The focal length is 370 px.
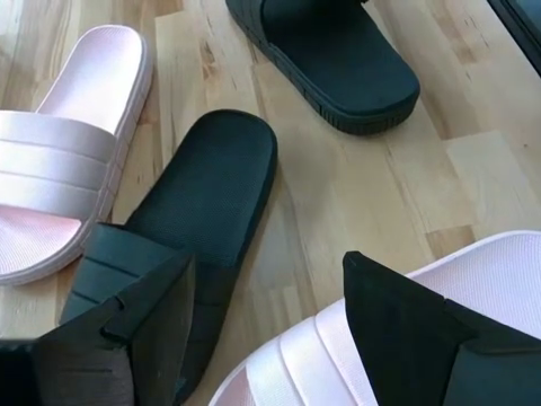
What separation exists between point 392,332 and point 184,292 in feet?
0.158

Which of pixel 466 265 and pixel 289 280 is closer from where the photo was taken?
pixel 466 265

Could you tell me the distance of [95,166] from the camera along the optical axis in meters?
0.264

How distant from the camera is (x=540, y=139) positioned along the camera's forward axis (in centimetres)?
29.2

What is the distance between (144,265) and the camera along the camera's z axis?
200 mm

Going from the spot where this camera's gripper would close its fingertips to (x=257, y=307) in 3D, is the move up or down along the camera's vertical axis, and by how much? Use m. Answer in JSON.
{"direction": "down", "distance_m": 0.052}

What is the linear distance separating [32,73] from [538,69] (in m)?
0.480

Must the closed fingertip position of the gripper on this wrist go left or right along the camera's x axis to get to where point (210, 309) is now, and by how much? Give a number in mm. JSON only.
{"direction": "left", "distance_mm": 37}

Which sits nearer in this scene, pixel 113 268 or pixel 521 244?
pixel 113 268

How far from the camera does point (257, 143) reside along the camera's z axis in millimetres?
273

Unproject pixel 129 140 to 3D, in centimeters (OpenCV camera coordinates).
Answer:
(-12.4, -5.5, 31.2)

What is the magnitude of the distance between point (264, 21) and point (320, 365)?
266 millimetres

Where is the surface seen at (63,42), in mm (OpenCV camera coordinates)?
(-231, -180, 390)

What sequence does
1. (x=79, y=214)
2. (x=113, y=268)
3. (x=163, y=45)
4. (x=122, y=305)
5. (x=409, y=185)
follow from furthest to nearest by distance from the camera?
(x=163, y=45)
(x=409, y=185)
(x=79, y=214)
(x=113, y=268)
(x=122, y=305)

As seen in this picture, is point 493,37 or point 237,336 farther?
point 493,37

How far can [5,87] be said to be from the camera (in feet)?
1.201

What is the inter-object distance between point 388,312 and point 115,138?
0.265 meters

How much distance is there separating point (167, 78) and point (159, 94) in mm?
20

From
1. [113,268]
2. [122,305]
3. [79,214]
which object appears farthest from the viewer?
[79,214]

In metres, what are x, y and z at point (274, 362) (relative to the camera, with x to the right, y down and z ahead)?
(0.002, 0.088, 0.201)

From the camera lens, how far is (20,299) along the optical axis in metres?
0.264

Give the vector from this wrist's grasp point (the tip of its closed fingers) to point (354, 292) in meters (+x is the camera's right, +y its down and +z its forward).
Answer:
(0.020, 0.003, -0.016)

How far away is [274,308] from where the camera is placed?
0.822ft

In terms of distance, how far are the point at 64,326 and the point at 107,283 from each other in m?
0.153

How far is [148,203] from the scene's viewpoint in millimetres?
258

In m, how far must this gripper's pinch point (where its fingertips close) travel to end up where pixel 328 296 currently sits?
0.153

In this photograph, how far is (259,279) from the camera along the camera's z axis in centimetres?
26.0
